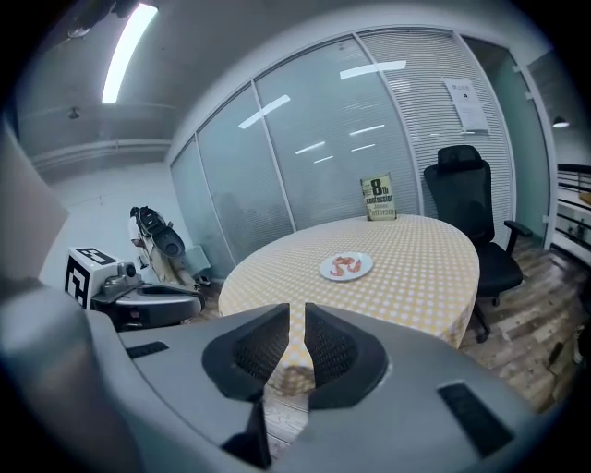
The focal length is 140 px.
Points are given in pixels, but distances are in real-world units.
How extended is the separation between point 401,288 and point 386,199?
0.581 m

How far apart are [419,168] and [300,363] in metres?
1.272

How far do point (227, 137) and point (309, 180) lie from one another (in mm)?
1110

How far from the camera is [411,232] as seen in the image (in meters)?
0.460

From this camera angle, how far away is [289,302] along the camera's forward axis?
1.024 feet

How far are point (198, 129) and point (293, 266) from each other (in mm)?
2257

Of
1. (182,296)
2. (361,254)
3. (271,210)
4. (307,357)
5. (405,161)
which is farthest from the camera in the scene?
(271,210)

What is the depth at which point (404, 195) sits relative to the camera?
882 mm

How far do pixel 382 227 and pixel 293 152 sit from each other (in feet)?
3.136

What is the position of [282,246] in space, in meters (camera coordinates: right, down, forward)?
(-0.080, 0.061, 0.790)

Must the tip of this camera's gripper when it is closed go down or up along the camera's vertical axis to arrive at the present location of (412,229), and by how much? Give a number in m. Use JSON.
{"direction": "up", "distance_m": 0.078}

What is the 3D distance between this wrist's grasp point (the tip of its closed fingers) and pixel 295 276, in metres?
0.328

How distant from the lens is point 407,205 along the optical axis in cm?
89.2

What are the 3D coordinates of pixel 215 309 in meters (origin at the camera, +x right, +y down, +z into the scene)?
(-1.040, 0.951, 1.542)

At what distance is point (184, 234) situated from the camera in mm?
2162

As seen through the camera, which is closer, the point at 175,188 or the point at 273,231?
the point at 273,231

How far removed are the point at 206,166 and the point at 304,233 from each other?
1640 millimetres

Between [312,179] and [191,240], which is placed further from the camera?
[191,240]

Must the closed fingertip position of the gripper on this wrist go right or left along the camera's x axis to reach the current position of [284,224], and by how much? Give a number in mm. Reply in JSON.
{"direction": "left", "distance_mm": 103}

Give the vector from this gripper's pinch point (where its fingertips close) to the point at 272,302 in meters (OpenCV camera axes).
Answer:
(-0.051, 0.114, 0.220)

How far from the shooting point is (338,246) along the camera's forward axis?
0.560 m

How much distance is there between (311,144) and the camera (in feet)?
3.380

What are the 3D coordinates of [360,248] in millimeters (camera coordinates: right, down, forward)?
(234, 45, 480)

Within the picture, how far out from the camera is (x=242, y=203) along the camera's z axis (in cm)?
148.7

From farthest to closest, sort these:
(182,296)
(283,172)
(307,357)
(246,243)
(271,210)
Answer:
(246,243)
(271,210)
(283,172)
(307,357)
(182,296)

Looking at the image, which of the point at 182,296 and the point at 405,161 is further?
the point at 405,161

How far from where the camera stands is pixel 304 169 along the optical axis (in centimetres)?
112.6
